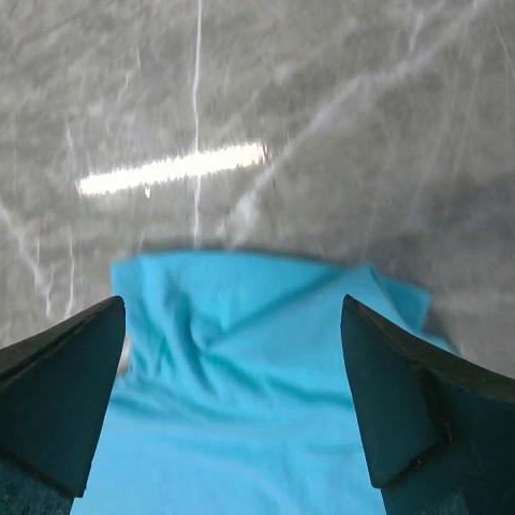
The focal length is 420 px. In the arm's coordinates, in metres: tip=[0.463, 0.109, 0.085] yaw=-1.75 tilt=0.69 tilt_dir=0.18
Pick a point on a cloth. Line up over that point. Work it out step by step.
Cloth: at (231, 418)
Where the gripper would land: (275, 259)
Error right in the picture ≈ -0.025 m
Error up in the picture ≈ -0.099 m
Picture right, in the arm's axes = (cos(yaw), sin(yaw)) = (cos(-1.75), sin(-1.75)) = (-0.178, -0.984)
Picture up, in the arm's axes = (-sin(yaw), cos(yaw)) = (0.984, -0.178)
Move = error right · picture right + error up · picture up = -0.025 · (-0.178, -0.984) + (-0.099) · (0.984, -0.178) = (-0.093, 0.042) m
Goal = tip + move = (0.463, 0.109) + (-0.093, 0.042) = (0.370, 0.151) m
Distance to move = √((-0.093)² + 0.042²) = 0.102 m
Lined up already (within 0.02 m)? 0.102 ≥ 0.02, so no
